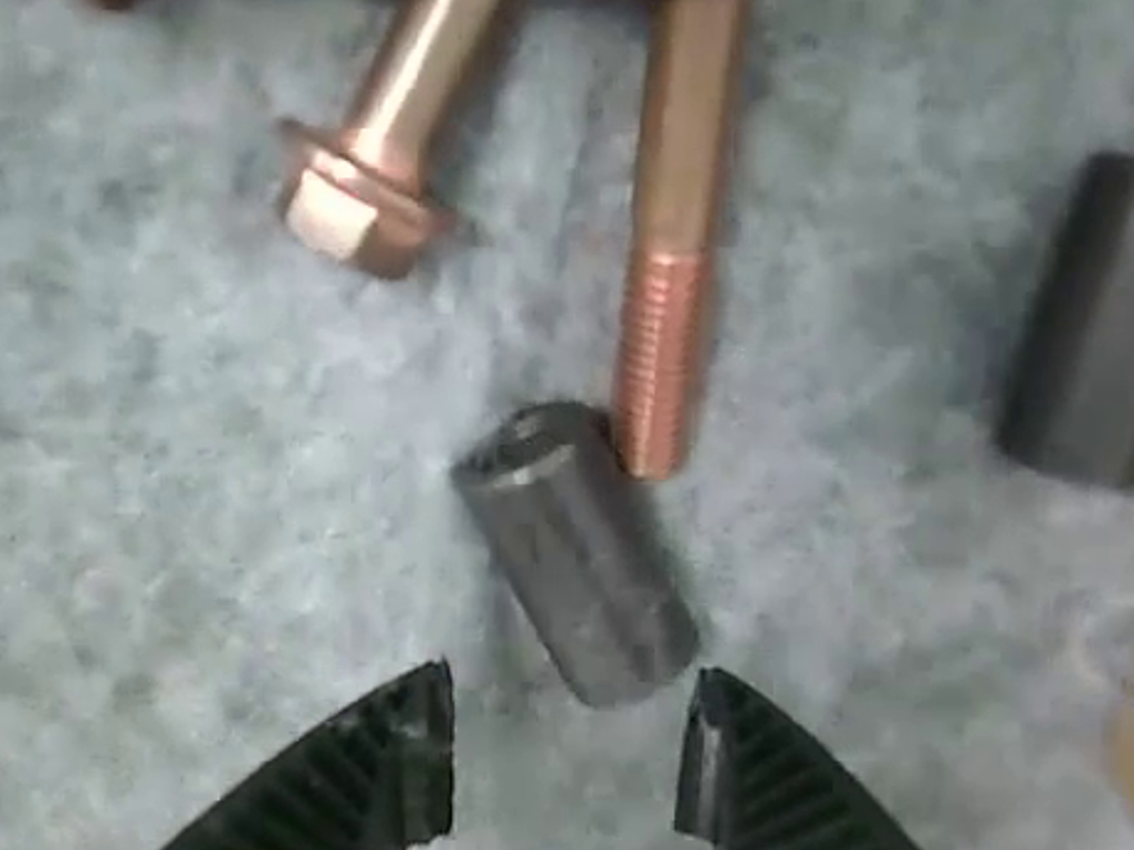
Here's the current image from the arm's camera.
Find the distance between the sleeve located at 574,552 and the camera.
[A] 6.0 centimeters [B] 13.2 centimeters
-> B
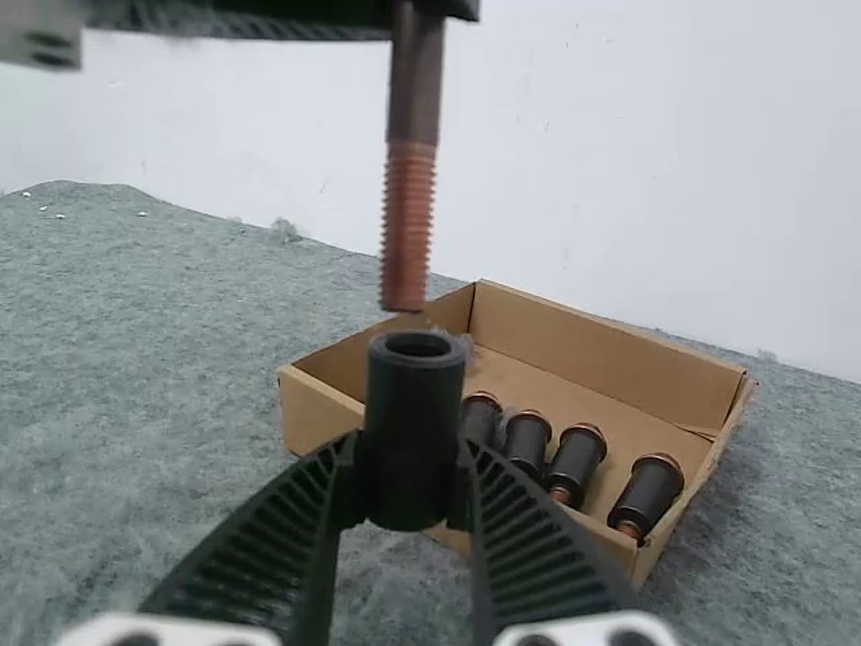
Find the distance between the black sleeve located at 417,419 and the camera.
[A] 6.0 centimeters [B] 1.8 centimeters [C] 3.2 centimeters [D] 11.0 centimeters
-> D
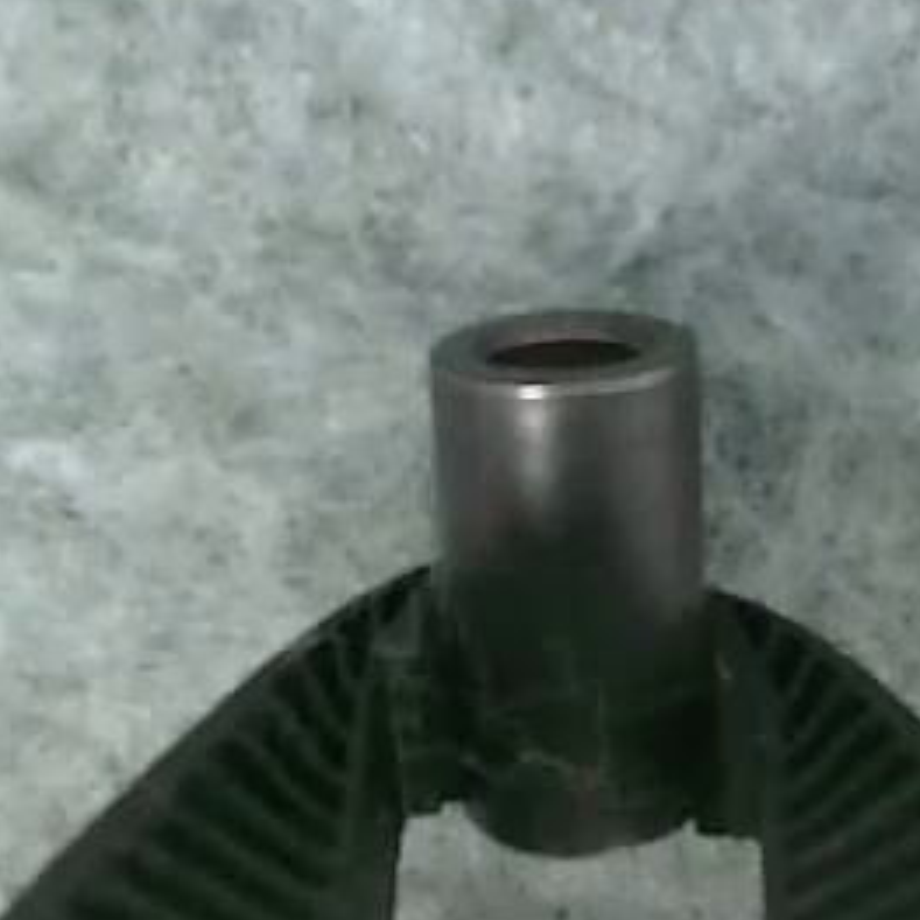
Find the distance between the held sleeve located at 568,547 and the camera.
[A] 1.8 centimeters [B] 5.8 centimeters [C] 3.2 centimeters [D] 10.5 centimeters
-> D
